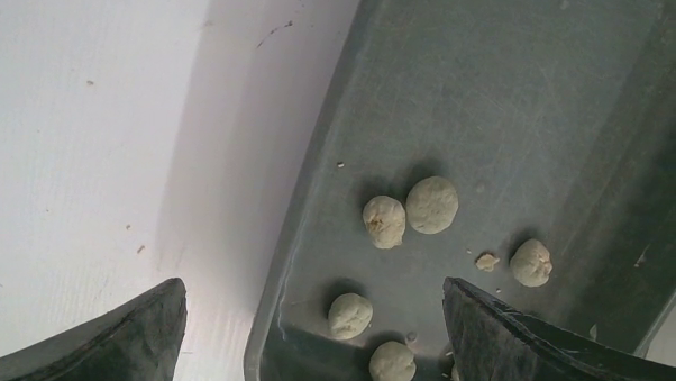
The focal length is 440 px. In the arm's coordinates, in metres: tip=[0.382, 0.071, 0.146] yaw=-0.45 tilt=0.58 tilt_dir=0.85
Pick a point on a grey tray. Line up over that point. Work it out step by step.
Grey tray: at (514, 81)
Going straight down, the gripper lands at: (279, 200)
Offset right in the picture ≈ 0.149 m
Offset up in the picture ≈ 0.070 m
Picture right, in the arm's axes = (cos(yaw), sin(yaw)) = (cos(-0.45), sin(-0.45)) = (0.900, -0.435)
Picture up, in the arm's axes = (-sin(yaw), cos(yaw)) = (0.435, 0.900)
Move = offset right × picture right + offset up × picture up = 0.149 × (0.900, -0.435) + 0.070 × (0.435, 0.900) = (0.165, -0.002) m
Goal = tip + move = (0.382, 0.071) + (0.165, -0.002) = (0.547, 0.069) m
Length of the move = √(0.165² + (-0.002)²) = 0.165 m
Lined up before moving (within 0.02 m)? 0.165 ≥ 0.02, so no
